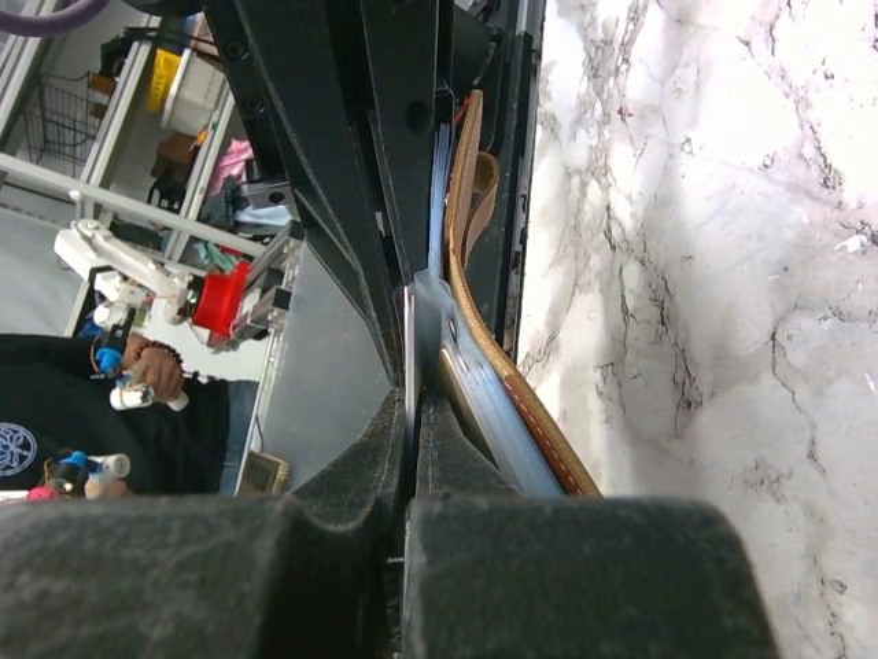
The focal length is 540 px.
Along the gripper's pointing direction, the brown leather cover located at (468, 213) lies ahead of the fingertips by 2.5 inches.
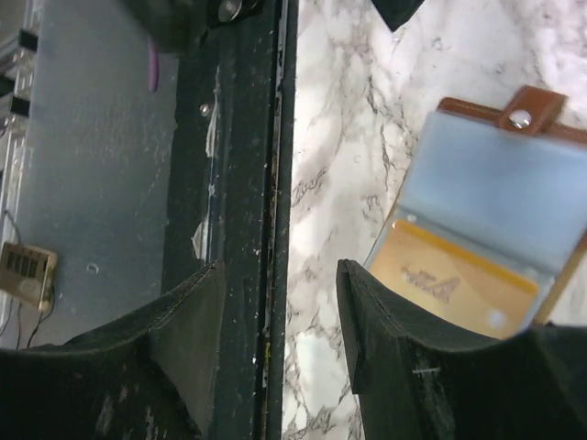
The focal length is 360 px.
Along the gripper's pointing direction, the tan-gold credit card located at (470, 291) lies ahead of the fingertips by 0.7 inches.
